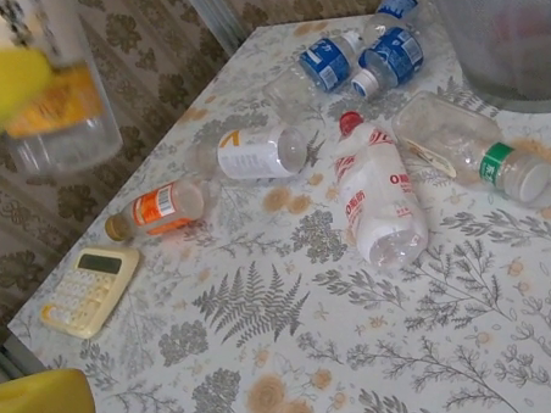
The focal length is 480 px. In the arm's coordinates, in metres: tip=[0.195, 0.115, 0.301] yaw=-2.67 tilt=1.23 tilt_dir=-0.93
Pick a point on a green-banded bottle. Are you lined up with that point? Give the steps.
Green-banded bottle: at (466, 140)
Going straight down, the gripper lands: below the picture
Error right in the picture ≈ 0.039 m
Error up in the picture ≈ 0.311 m
Picture right, in the arm's axes = (cos(yaw), sin(yaw)) = (cos(-2.67), sin(-2.67)) = (-0.891, -0.454)
Picture up, in the arm's axes = (-sin(yaw), cos(yaw)) = (0.454, -0.891)
Move = error right × picture right + error up × picture up = 0.039 × (-0.891, -0.454) + 0.311 × (0.454, -0.891) = (0.106, -0.295) m
New position = tip + move = (0.195, 0.115) + (0.106, -0.295) = (0.301, -0.180) m
Distance to move = √(0.106² + (-0.295)²) = 0.313 m
Lined up (within 0.02 m)? 0.313 ≥ 0.02, so no
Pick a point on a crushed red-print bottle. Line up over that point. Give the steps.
Crushed red-print bottle: at (374, 196)
Going straight down, the gripper lands: below the picture
Error right in the picture ≈ -0.059 m
Error up in the picture ≈ 0.292 m
Picture right, in the arm's axes = (cos(yaw), sin(yaw)) = (cos(-2.67), sin(-2.67)) = (-0.891, -0.454)
Picture up, in the arm's axes = (-sin(yaw), cos(yaw)) = (0.454, -0.891)
Move = error right × picture right + error up × picture up = -0.059 × (-0.891, -0.454) + 0.292 × (0.454, -0.891) = (0.185, -0.233) m
New position = tip + move = (0.195, 0.115) + (0.185, -0.233) = (0.380, -0.118) m
Distance to move = √(0.185² + (-0.233)²) = 0.298 m
Lined up before moving (within 0.02 m)? 0.298 ≥ 0.02, so no
